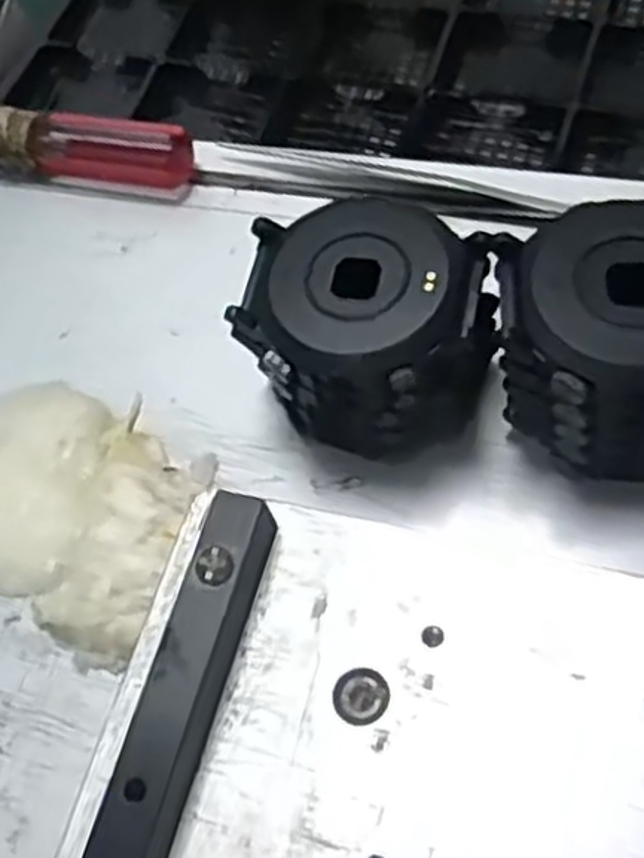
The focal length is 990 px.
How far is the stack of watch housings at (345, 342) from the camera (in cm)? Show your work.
Opposite edges: (226, 319), (496, 321)
Physical span ≈ 6.5 cm
Span in the image = sqrt((496 - 226)^2 + (321 - 319)^2) = 270 px
Depth = focal length * physical span / span in the image = 990 * 6.5 / 270 = 23.8 cm
